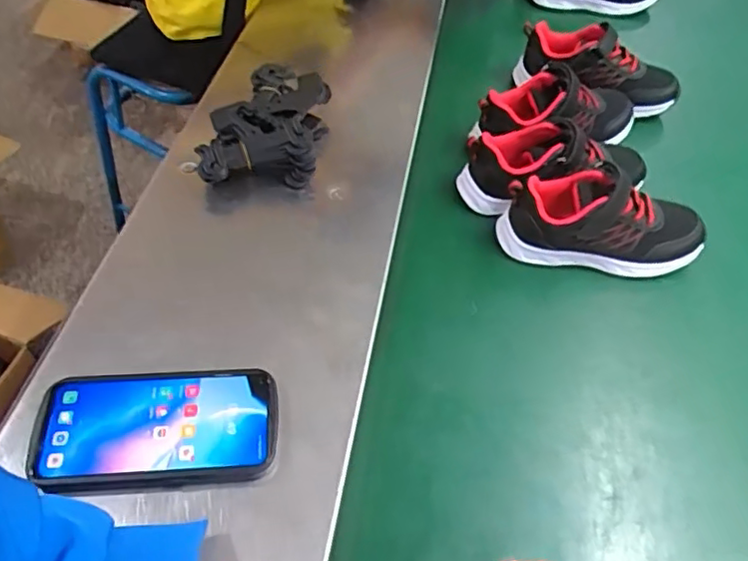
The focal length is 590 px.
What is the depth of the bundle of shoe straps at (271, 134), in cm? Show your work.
Edges: (194, 148), (316, 148)
Real size parallel to the image plane ≈ 12.6 cm
Size in pixels = 316 − 194 = 122 px
Depth = focal length × real size ÷ size in pixels = 590 × 12.6 ÷ 122 = 60.9 cm
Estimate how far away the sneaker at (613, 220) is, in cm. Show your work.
Edges: (496, 220), (703, 249)
Real size parallel to the image plane ≈ 19.7 cm
Size in pixels = √((703 − 496)² + (249 − 220)²) = 209 px
Depth = focal length × real size ÷ size in pixels = 590 × 19.7 ÷ 209 = 55.6 cm
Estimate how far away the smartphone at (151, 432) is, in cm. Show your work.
Edges: (30, 437), (278, 426)
Real size parallel to the image plane ≈ 17.4 cm
Size in pixels = √((278 − 30)² + (437 − 426)²) = 248 px
Depth = focal length × real size ÷ size in pixels = 590 × 17.4 ÷ 248 = 41.4 cm
